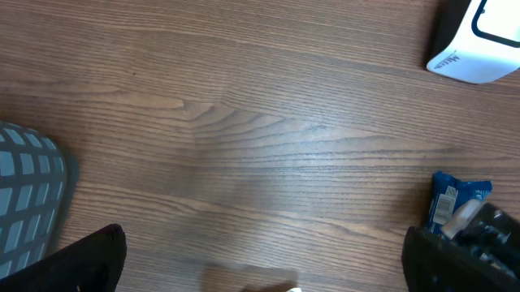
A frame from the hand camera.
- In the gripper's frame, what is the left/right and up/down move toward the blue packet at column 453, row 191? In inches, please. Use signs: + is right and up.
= [+9.3, -4.7]
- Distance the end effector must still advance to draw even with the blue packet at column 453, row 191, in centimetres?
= 19.5
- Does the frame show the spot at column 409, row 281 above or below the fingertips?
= below
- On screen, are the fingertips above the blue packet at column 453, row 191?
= no
